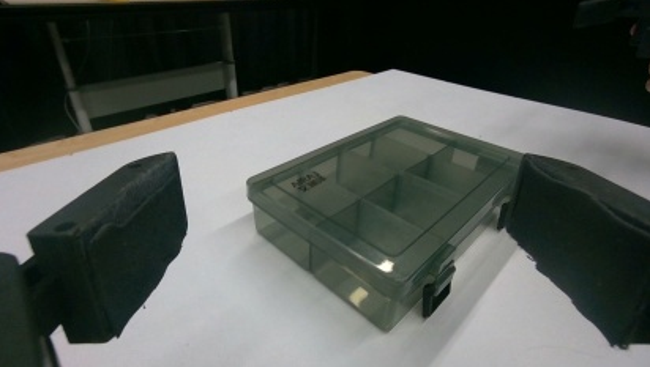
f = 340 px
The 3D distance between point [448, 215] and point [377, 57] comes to 1.269 m.
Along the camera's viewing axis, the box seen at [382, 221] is 0.229 m out.
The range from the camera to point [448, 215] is 0.219 m.
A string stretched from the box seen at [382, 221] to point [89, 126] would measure 1.686 m.
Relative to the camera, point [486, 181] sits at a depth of 0.254 m.
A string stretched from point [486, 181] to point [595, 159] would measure 0.257 m.
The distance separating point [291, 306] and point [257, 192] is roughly 0.080 m.
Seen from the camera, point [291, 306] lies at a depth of 0.211 m.
